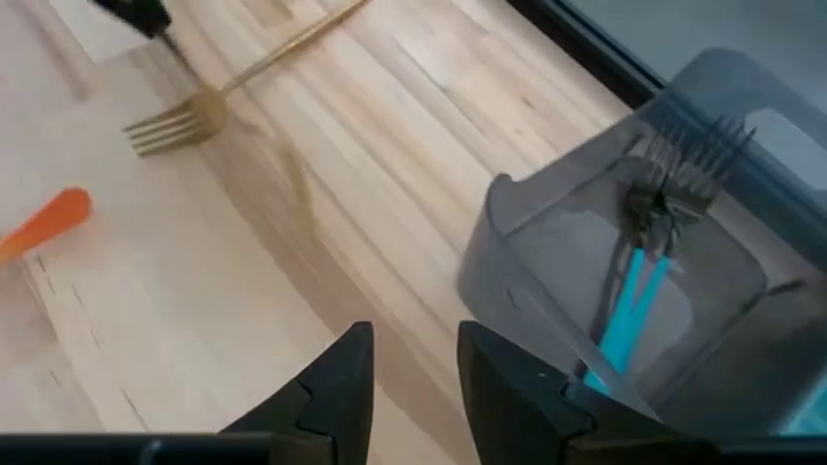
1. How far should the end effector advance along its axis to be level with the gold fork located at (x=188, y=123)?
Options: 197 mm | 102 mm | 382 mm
197 mm
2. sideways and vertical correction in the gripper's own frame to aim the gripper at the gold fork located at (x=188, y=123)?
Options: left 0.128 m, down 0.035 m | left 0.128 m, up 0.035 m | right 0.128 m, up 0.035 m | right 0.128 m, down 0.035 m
left 0.128 m, up 0.035 m
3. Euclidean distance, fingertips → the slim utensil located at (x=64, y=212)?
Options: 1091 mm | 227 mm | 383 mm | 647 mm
227 mm
